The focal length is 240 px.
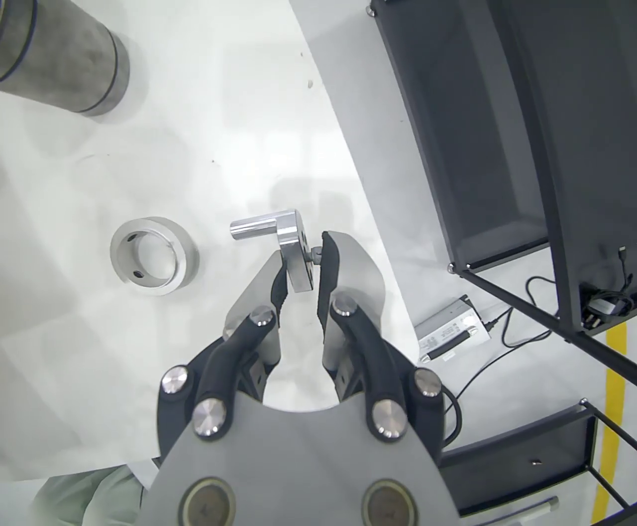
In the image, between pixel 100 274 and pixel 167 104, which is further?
pixel 100 274

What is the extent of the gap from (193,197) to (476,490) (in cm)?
145.5

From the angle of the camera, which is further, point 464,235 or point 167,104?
point 464,235

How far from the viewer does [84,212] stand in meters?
0.149

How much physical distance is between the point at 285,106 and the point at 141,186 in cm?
10.2

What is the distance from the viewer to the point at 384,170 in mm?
717

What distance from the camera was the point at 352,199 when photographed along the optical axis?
0.147 metres

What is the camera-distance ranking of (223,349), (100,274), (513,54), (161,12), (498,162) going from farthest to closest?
(498,162) > (513,54) > (100,274) > (161,12) > (223,349)

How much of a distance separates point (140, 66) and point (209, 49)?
4.3 cm

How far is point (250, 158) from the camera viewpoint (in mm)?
142

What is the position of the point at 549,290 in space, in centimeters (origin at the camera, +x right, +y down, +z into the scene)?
(82.5, 13.0, 75.2)

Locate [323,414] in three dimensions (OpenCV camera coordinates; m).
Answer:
(0.003, 0.041, 0.059)

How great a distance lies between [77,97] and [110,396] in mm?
219

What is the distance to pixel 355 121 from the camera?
2.278 ft

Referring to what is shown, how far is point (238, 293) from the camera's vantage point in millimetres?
164

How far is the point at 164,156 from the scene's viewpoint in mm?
141

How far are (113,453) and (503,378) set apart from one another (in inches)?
45.06

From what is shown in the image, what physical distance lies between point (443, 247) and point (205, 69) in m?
0.795

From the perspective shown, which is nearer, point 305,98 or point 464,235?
point 305,98

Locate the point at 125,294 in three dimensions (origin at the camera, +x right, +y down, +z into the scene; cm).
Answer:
(-13.2, 2.9, 16.4)

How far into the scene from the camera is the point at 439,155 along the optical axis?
2.089 feet

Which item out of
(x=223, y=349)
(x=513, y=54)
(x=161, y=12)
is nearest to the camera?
(x=223, y=349)

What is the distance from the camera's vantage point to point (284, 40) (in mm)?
125
